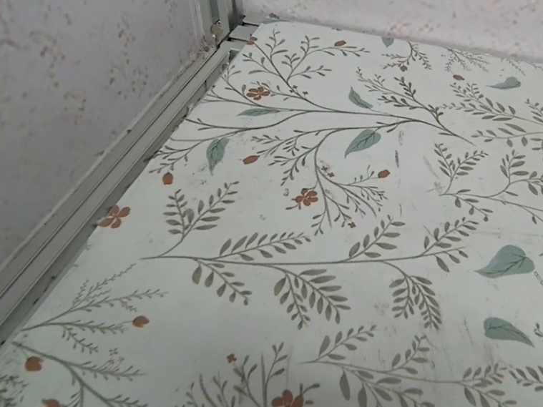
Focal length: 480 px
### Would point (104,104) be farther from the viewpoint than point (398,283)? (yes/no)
Yes.

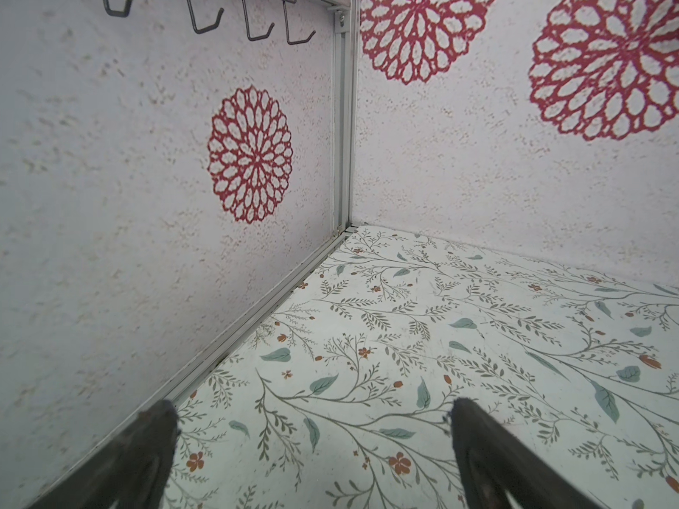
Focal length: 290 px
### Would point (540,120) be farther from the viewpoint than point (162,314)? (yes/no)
Yes.

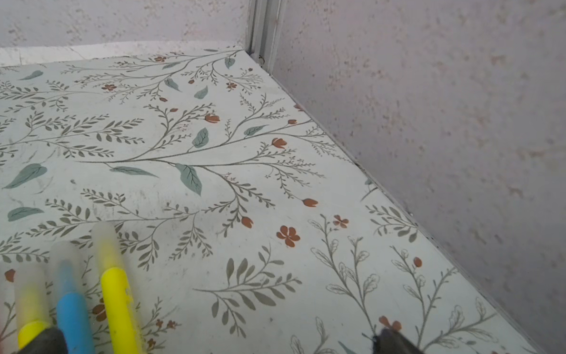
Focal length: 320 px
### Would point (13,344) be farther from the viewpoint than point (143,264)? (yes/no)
No.

